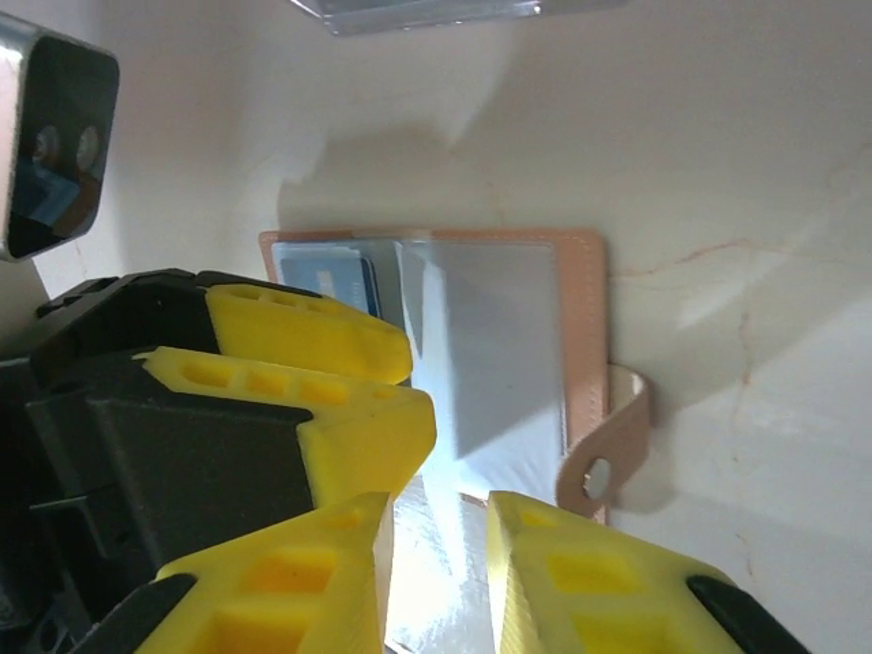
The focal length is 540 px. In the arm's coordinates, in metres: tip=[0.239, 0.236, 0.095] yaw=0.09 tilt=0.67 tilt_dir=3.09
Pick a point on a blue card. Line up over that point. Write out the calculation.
Blue card: pixel (329, 273)
Spot straight below the gripper: (609, 370)
Offset right in the picture ≈ -0.107 m
Offset up in the picture ≈ 0.011 m
Picture right, in the arm's axes = (cos(yaw), sin(yaw)) = (cos(0.09), sin(0.09)) = (0.996, 0.090)
Picture up, in the arm's axes = (-sin(yaw), cos(yaw)) = (-0.090, 0.996)
Move = offset right · picture right + offset up · picture up = -0.107 · (0.996, 0.090) + 0.011 · (-0.090, 0.996) = (-0.108, 0.001) m
Goal = tip + move = (0.239, 0.236) + (-0.108, 0.001) = (0.131, 0.237) m
Length of the move = √((-0.108)² + 0.001²) = 0.108 m
Lined up already (within 0.02 m)? 0.108 ≥ 0.02, so no
